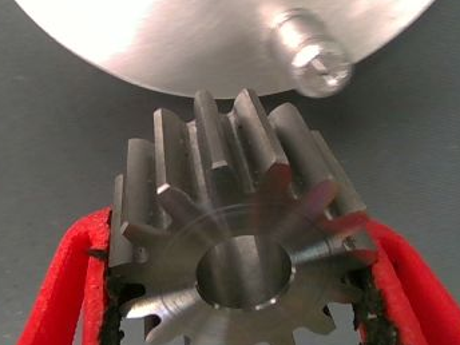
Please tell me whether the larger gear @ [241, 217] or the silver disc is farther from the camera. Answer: silver disc
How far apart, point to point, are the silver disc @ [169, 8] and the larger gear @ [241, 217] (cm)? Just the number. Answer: 7.8
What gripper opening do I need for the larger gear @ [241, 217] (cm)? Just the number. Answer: 3.8
